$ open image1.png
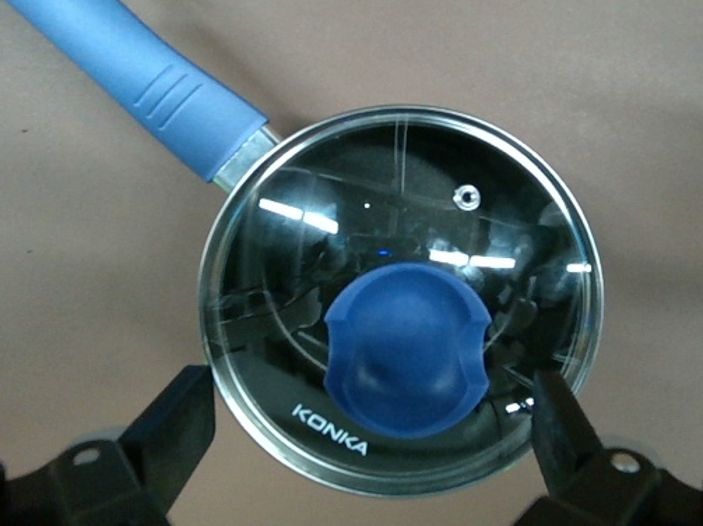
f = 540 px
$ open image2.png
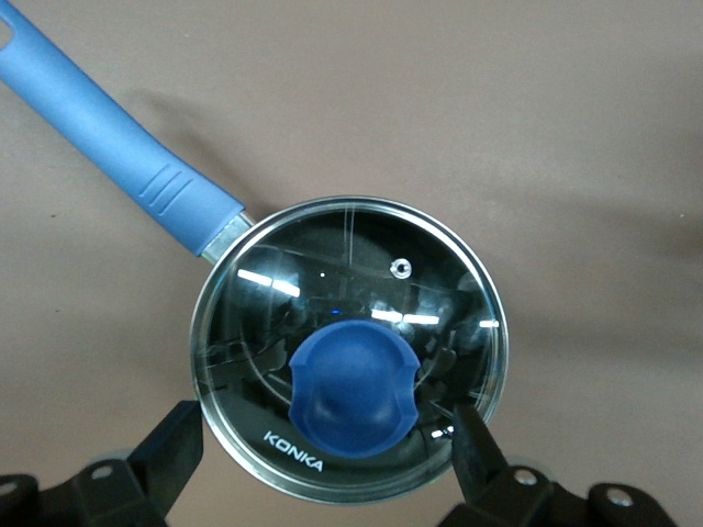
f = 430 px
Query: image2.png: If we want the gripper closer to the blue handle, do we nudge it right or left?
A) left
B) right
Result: A) left
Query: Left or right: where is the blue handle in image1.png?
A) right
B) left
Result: B) left
